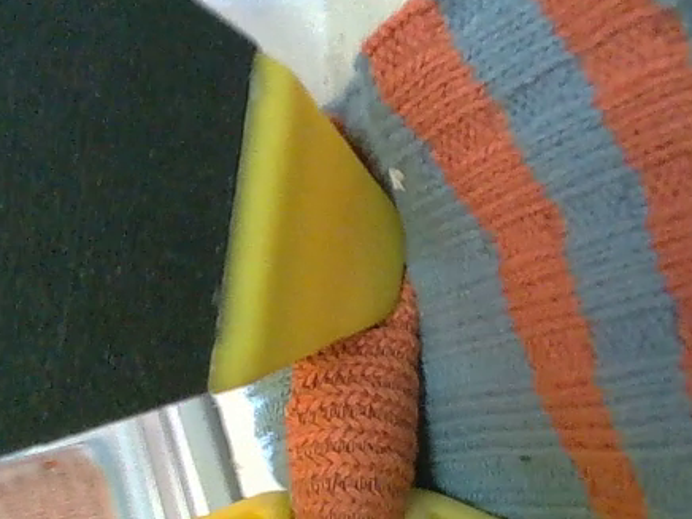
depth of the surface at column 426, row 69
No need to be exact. It's roughly 8 centimeters from the lens.
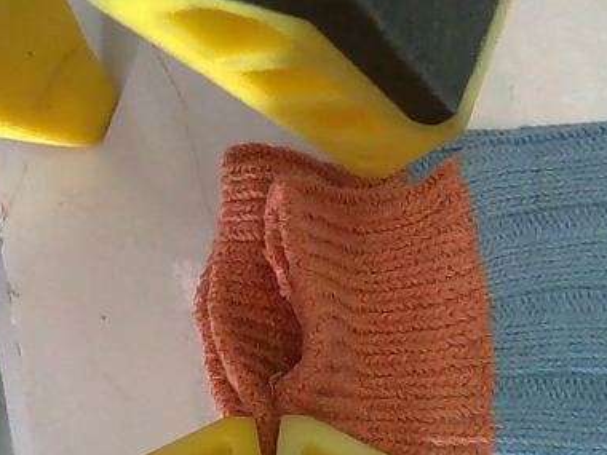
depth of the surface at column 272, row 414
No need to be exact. It's roughly 9 centimeters from the lens.
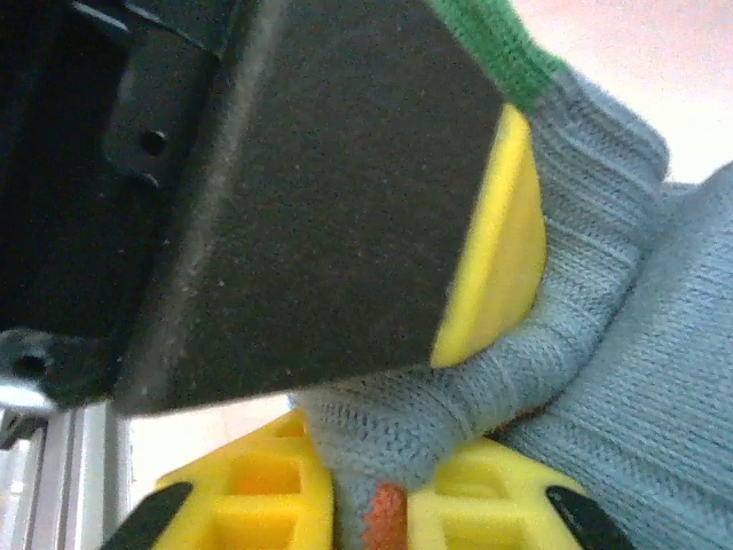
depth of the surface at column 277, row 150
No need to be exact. It's roughly 5 centimeters from the lens.
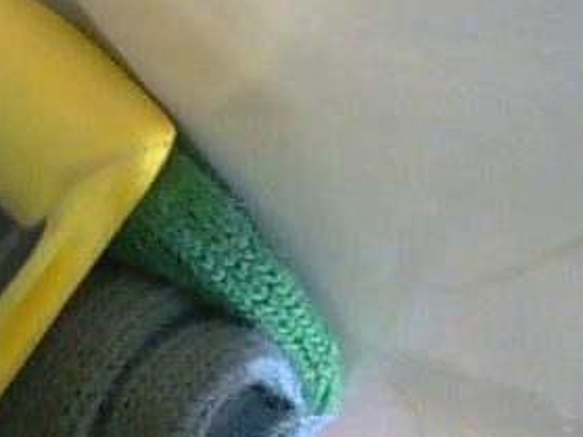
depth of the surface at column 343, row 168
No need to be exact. It's roughly 6 centimeters from the lens.
